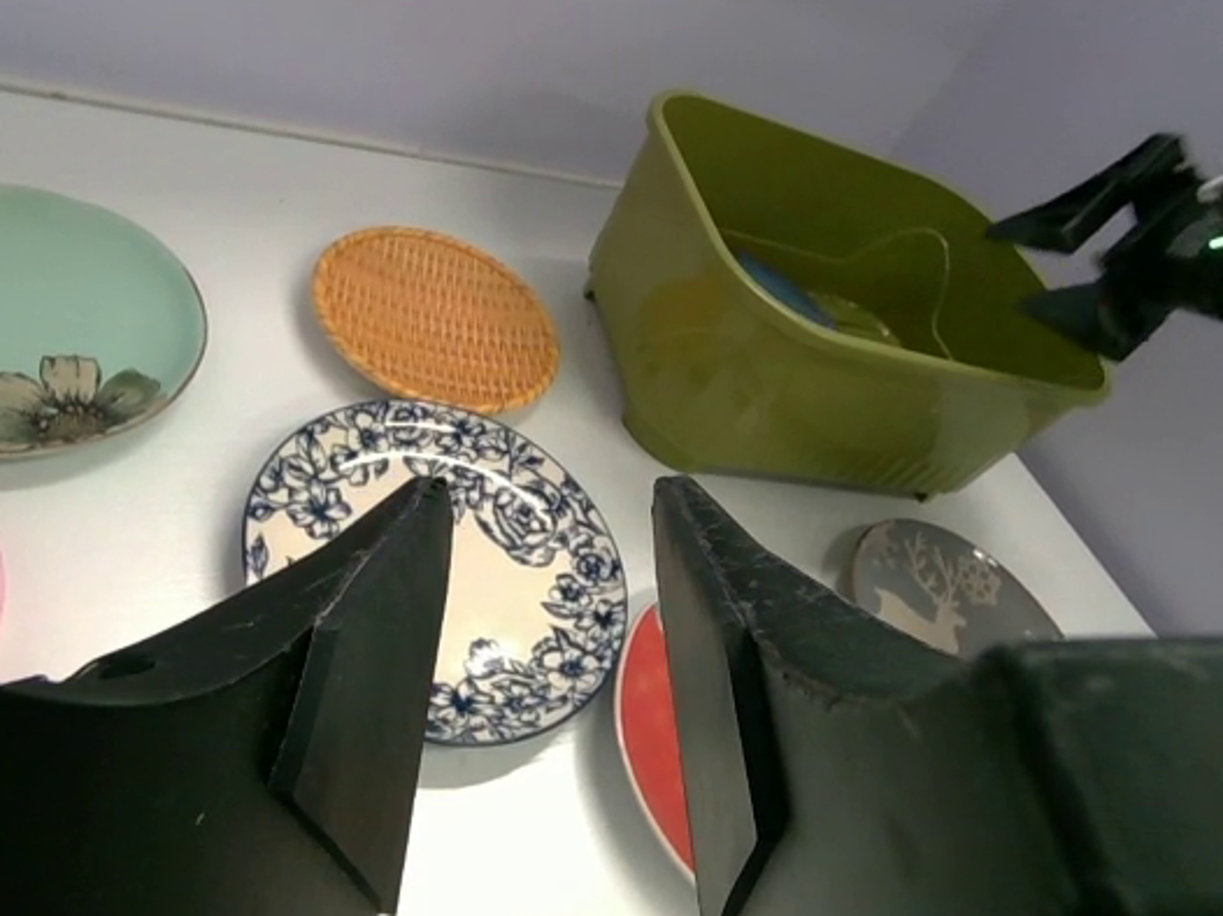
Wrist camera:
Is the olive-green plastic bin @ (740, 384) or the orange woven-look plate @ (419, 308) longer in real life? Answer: olive-green plastic bin
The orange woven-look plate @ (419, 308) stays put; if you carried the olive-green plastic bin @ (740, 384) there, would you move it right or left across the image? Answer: left
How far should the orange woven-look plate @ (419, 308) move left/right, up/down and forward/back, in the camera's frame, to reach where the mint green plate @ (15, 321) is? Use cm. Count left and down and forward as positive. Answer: 18.9, 2.0, -14.7
